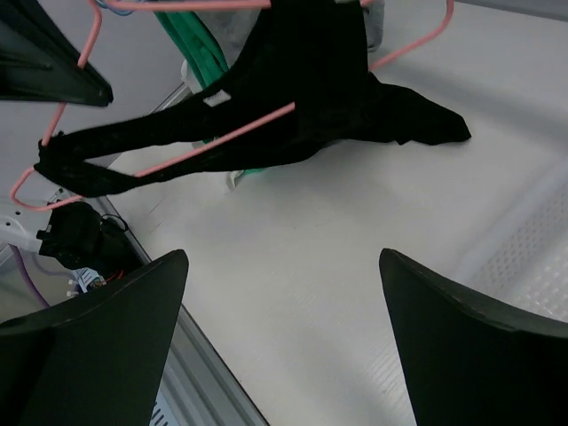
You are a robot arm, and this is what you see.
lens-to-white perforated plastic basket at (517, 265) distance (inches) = 14.2
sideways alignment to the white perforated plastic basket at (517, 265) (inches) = 9.7 right
